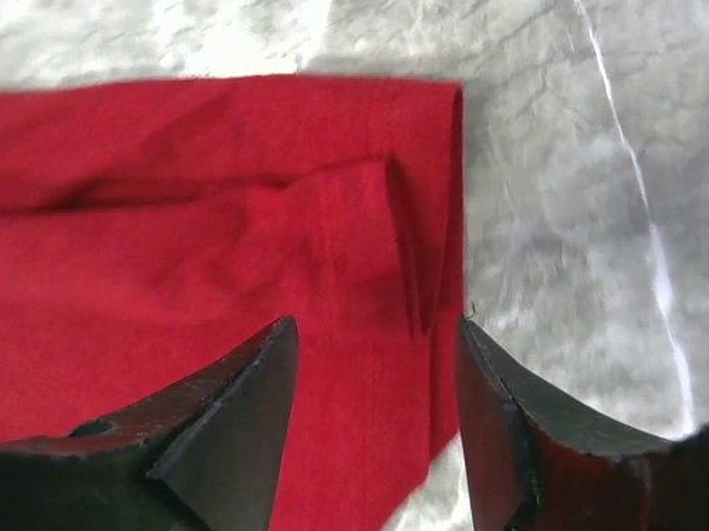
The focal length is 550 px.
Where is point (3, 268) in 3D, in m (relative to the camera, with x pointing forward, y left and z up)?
(0.186, 0.115, -0.001)

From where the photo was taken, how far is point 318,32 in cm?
16.9

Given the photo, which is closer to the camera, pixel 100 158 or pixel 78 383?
pixel 100 158

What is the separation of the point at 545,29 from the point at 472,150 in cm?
4.0

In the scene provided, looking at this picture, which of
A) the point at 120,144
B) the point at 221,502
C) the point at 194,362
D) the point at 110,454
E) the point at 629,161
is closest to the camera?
the point at 110,454

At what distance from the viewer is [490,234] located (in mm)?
178

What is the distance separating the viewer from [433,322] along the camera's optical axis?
0.18m

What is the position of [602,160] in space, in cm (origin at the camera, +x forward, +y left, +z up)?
(16.2, -7.6, 3.2)

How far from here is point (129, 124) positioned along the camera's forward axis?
181 mm

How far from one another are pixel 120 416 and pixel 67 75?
15.1 centimetres

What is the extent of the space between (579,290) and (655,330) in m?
0.03

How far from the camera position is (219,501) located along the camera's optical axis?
0.287 ft

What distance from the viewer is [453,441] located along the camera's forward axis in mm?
209

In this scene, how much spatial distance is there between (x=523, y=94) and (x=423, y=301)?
0.233 ft

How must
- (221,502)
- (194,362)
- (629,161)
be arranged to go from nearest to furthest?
(221,502), (629,161), (194,362)

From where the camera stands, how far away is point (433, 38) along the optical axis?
162 millimetres

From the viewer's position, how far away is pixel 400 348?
18.9 centimetres

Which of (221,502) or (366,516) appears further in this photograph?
(366,516)

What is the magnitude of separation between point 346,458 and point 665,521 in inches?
7.30

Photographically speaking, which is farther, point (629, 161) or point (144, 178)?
point (144, 178)

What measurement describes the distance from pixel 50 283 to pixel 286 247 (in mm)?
80

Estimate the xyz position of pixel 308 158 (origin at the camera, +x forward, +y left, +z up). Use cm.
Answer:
(17.1, 1.4, 3.3)

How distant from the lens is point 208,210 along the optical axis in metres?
0.18
